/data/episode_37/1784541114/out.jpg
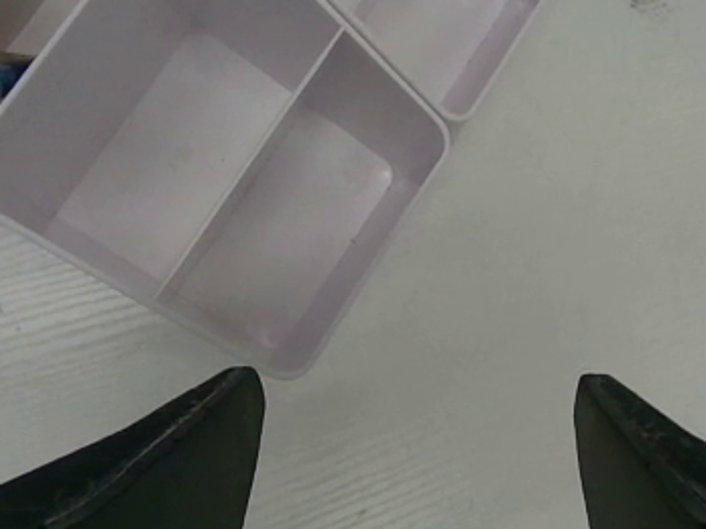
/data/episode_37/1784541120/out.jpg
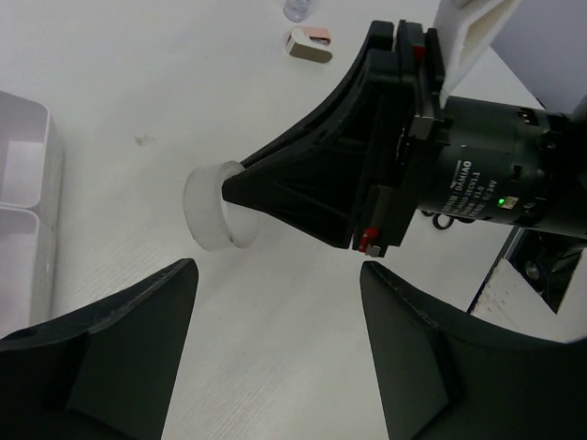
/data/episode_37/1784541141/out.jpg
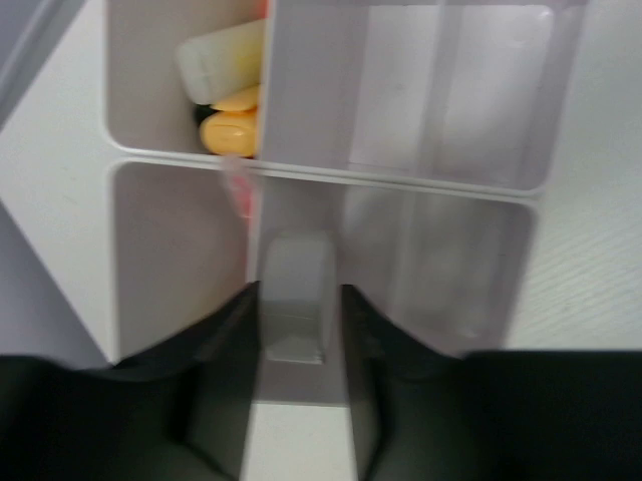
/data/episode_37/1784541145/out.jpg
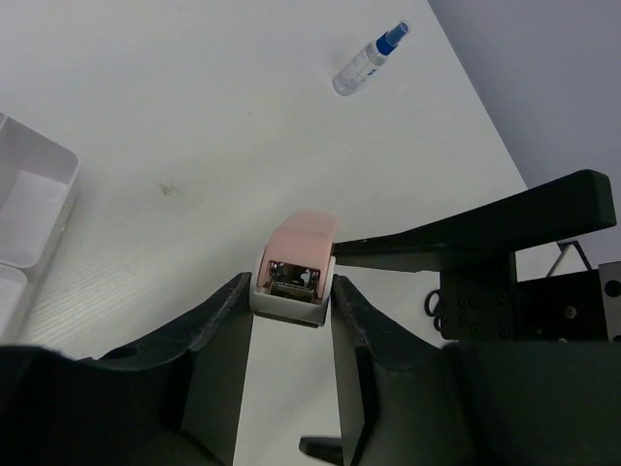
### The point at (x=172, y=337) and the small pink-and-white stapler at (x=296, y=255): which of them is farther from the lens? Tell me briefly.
Looks like the small pink-and-white stapler at (x=296, y=255).

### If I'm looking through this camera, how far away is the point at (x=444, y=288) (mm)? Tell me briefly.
Looks like 214 mm.

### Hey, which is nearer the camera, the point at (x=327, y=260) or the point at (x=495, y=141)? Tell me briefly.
the point at (x=327, y=260)

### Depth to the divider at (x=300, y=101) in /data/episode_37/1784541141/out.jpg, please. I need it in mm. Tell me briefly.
Around 158 mm.

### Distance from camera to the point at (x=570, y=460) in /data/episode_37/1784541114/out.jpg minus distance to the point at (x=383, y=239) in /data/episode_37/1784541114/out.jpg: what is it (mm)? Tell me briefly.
By about 68 mm.

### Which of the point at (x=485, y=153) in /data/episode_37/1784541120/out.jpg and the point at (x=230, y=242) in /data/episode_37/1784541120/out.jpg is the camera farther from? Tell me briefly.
The point at (x=230, y=242) in /data/episode_37/1784541120/out.jpg is the farther one.

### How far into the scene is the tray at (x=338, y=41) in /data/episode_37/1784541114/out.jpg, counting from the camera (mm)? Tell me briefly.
Approximately 235 mm.

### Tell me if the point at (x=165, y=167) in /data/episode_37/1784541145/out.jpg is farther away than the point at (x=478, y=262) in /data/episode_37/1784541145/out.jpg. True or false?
True

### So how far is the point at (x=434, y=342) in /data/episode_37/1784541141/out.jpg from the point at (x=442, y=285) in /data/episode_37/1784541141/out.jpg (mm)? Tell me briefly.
That's roughly 38 mm.

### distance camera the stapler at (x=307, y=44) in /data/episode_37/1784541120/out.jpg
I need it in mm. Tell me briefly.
Somewhere near 487 mm.

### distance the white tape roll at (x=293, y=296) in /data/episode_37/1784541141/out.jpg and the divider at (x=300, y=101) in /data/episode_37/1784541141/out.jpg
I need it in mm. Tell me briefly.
It comes to 80 mm.

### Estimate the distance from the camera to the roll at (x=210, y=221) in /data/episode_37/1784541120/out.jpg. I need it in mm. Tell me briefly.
About 195 mm.

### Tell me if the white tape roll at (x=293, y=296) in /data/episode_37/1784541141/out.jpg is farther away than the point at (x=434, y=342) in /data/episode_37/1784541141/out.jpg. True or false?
False

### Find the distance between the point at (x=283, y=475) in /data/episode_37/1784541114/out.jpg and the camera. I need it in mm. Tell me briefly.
Around 310 mm.

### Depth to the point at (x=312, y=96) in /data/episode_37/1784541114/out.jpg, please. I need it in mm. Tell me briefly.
I'd estimate 297 mm.

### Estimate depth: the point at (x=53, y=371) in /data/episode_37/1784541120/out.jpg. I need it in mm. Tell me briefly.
Roughly 61 mm from the viewpoint.

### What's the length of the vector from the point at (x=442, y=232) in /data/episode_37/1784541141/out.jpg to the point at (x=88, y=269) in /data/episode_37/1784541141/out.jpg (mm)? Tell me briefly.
About 298 mm, straight-line.

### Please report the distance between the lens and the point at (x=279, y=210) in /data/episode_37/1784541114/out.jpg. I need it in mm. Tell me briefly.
The camera is 311 mm from the point at (x=279, y=210) in /data/episode_37/1784541114/out.jpg.

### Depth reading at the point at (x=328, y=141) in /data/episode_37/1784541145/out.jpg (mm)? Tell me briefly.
It's about 505 mm away.

